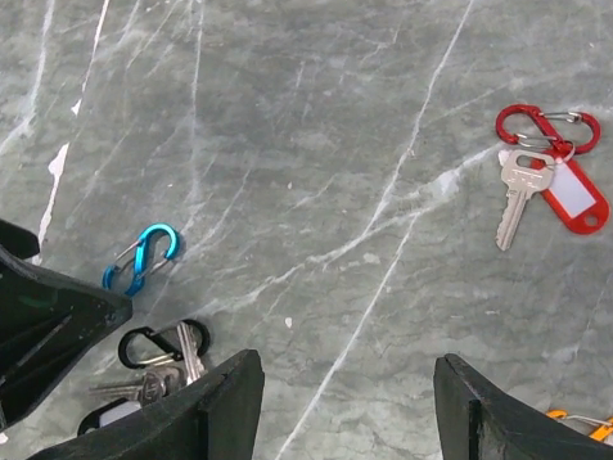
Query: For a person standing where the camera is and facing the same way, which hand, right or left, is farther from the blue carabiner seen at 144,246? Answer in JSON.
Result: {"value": "right"}
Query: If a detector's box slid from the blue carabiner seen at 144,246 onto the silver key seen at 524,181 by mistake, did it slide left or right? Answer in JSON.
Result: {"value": "right"}
